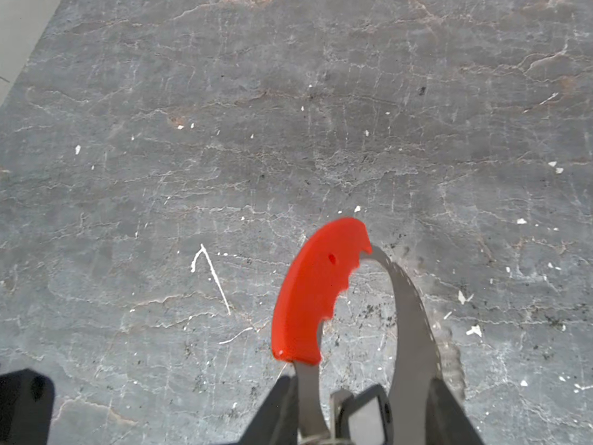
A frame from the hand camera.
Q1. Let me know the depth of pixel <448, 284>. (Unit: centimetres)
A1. 28.2

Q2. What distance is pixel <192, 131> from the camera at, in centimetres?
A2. 40.5

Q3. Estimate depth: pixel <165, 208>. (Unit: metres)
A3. 0.396

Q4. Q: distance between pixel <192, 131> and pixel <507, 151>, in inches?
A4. 12.4

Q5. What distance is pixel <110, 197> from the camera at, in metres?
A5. 0.424

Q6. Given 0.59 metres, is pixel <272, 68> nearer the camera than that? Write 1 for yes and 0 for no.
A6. 1

